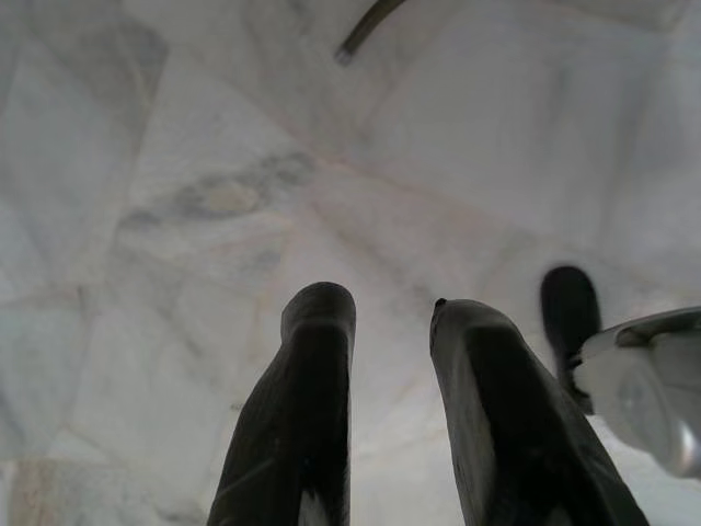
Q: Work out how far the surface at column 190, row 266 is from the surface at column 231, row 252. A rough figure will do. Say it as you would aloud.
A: Nine centimetres
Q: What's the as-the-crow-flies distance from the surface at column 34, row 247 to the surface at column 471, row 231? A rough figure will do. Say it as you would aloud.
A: Eighty-four centimetres
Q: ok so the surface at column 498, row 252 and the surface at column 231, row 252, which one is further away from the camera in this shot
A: The surface at column 231, row 252
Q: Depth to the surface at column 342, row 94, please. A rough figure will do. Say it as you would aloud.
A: Sixty-eight centimetres
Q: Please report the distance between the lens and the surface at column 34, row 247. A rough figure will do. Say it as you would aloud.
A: Eighty-nine centimetres
